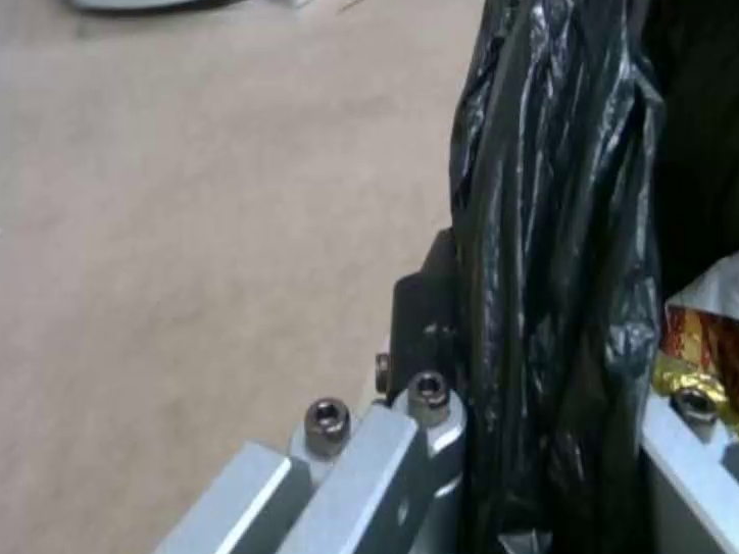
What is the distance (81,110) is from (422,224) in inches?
24.23

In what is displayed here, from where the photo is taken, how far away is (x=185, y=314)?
1.991 feet

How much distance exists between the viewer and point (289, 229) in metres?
0.676

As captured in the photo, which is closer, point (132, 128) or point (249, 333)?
point (249, 333)

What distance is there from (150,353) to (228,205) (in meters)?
0.197

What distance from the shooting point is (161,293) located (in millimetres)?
628

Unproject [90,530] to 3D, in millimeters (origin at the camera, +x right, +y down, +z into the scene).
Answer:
(-258, 176, 475)

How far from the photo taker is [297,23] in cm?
100.2

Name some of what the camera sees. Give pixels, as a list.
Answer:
- black liner (549, 206)

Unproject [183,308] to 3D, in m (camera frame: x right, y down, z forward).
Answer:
(-0.224, 0.029, 0.613)

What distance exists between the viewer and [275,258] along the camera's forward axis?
649mm

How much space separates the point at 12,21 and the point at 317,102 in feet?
2.348

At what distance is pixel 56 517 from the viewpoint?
48.4 cm

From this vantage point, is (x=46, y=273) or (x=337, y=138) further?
(x=337, y=138)

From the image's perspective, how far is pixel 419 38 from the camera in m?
0.948

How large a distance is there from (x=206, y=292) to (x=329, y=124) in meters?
0.298

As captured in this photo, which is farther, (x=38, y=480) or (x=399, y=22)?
(x=399, y=22)

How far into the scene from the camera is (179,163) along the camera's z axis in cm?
77.0
